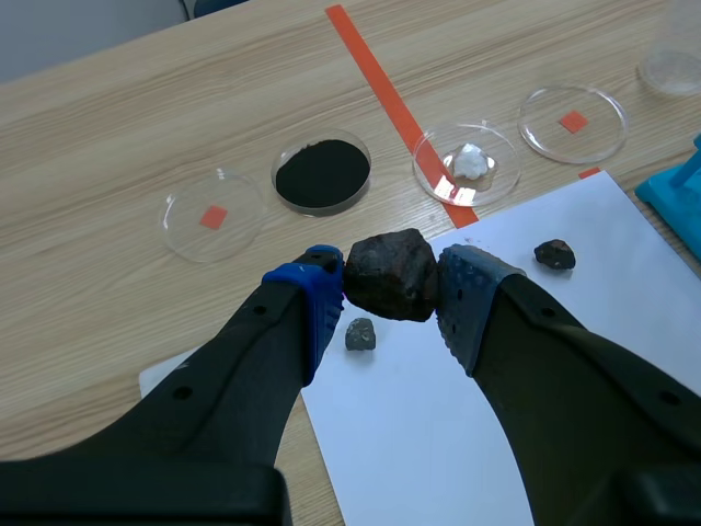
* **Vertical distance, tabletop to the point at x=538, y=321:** 204 millimeters
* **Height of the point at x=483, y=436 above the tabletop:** 0 millimeters
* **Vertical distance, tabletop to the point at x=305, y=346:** 181 millimeters
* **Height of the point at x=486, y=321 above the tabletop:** 185 millimeters
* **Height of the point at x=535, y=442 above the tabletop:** 190 millimeters
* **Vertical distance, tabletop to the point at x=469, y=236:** 0 millimeters
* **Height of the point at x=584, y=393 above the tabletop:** 212 millimeters
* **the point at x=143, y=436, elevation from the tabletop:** 232 millimeters
